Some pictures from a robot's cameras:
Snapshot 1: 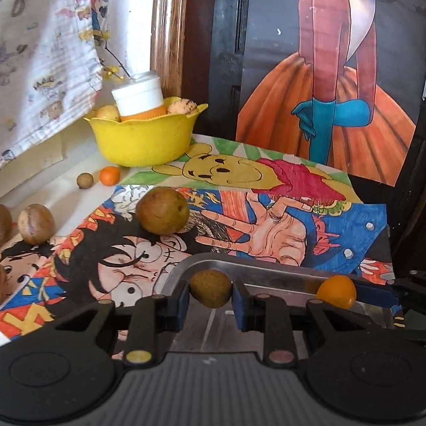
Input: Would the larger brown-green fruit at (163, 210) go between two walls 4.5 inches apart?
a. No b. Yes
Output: b
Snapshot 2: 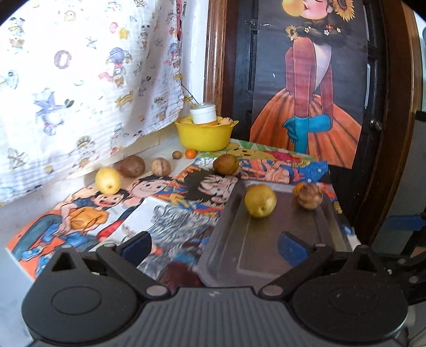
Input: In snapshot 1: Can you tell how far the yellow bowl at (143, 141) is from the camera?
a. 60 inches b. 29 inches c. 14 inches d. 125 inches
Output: c
